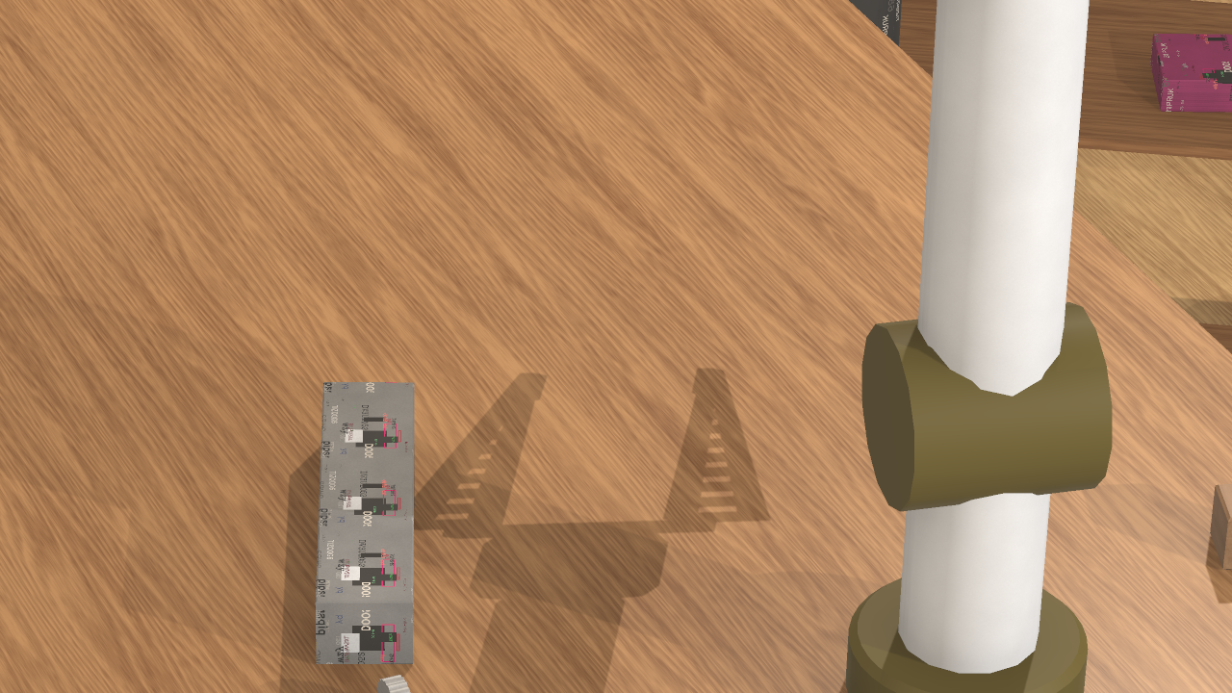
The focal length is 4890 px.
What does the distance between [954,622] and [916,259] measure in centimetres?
42.6

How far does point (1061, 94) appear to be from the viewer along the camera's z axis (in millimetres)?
2114

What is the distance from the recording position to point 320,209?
2675 millimetres

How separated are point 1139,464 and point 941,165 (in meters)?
0.387

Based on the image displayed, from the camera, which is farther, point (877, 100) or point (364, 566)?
point (877, 100)

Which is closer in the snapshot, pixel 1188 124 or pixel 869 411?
pixel 869 411

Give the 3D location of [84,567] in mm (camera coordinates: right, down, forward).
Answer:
(-259, 108, 2386)

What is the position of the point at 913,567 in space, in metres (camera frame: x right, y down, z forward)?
(0.138, 0.102, 2.258)

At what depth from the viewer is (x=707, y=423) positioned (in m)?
2.505

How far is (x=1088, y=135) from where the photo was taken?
3811 millimetres

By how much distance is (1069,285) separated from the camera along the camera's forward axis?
103.35 inches

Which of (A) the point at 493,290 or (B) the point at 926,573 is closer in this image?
(B) the point at 926,573

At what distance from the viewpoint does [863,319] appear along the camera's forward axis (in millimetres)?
2592

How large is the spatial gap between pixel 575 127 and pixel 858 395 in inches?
12.13

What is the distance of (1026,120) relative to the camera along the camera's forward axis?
211.3 cm

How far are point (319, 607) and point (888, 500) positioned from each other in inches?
10.99

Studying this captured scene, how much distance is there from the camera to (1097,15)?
3.974 m

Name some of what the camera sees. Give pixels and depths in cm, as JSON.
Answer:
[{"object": "box", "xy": [366, 525], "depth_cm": 235.7}]
